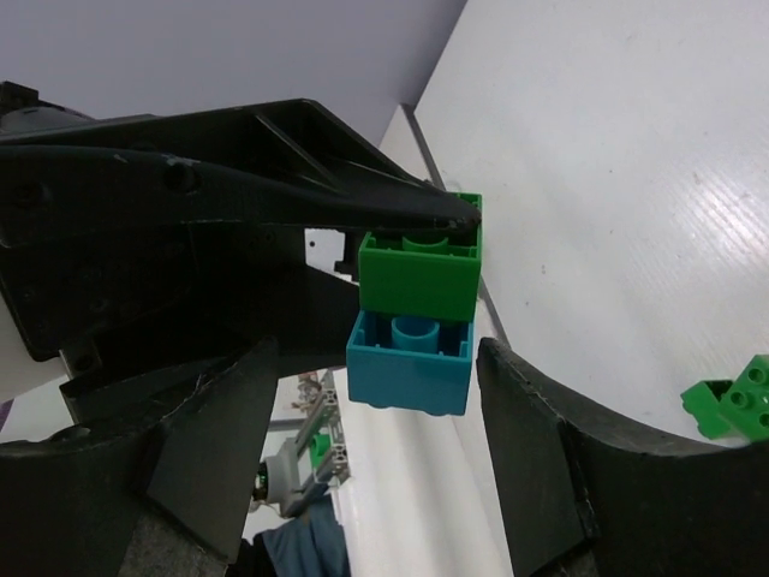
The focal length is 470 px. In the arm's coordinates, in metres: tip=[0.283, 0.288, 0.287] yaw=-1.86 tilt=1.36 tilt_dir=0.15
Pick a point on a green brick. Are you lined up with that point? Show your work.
Green brick: at (421, 274)
Going straight down, the gripper lands: right of the picture
Gap right in the picture ~ 0.033 m, ignoring height (the point only appears left of the landing spot because of the viewpoint)
Gap up in the picture ~ 0.015 m
Picture right, in the arm's axes = (cos(yaw), sin(yaw)) = (cos(-1.86), sin(-1.86)) = (-0.285, -0.958)
Picture up, in the arm's axes = (-sin(yaw), cos(yaw)) = (0.958, -0.285)
Move = gap right * picture right + gap up * picture up = 0.033 * (-0.285, -0.958) + 0.015 * (0.958, -0.285) = (0.005, -0.036) m
Goal = tip + move = (0.283, 0.288) + (0.005, -0.036) = (0.288, 0.252) m
Distance to move = sqrt(0.005**2 + (-0.036)**2) = 0.036 m
Lined up (within 0.02 m)? 0.036 >= 0.02, so no
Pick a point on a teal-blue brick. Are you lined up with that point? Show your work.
Teal-blue brick: at (409, 361)
Going straight down, the gripper lands: right of the picture
Gap right in the picture ~ 0.031 m, ignoring height (the point only appears left of the landing spot because of the viewpoint)
Gap up in the picture ~ -0.006 m
Picture right, in the arm's axes = (cos(yaw), sin(yaw)) = (cos(-1.86), sin(-1.86)) = (-0.285, -0.958)
Picture up, in the arm's axes = (-sin(yaw), cos(yaw)) = (0.958, -0.285)
Move = gap right * picture right + gap up * picture up = 0.031 * (-0.285, -0.958) + (-0.006) * (0.958, -0.285) = (-0.015, -0.028) m
Goal = tip + move = (0.283, 0.288) + (-0.015, -0.028) = (0.268, 0.260) m
Distance to move = sqrt((-0.015)**2 + (-0.028)**2) = 0.032 m
Lined up (within 0.02 m)? 0.032 >= 0.02, so no
